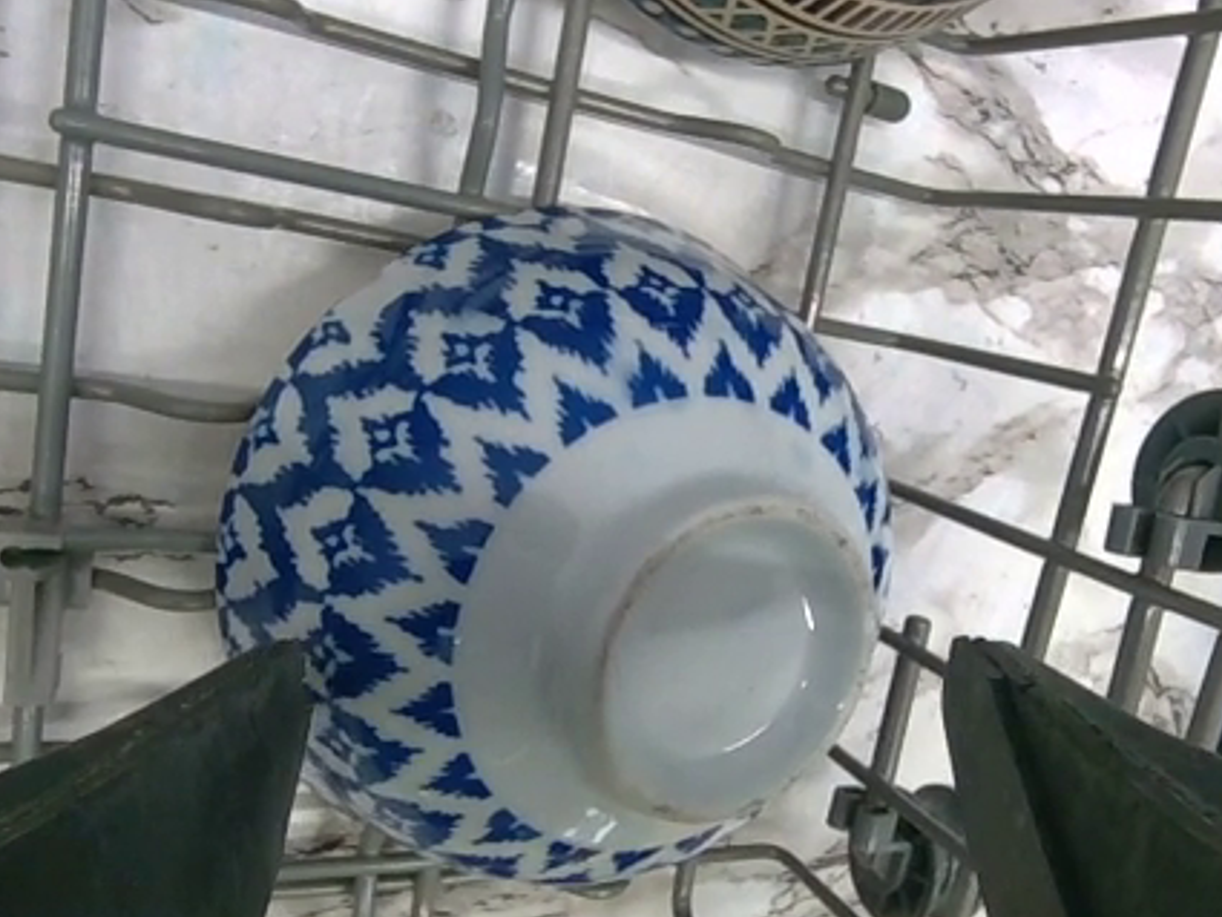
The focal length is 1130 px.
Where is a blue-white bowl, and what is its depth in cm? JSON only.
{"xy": [562, 501], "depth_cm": 14.5}
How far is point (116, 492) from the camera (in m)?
0.17
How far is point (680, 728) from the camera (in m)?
0.16
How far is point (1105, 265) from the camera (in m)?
0.27
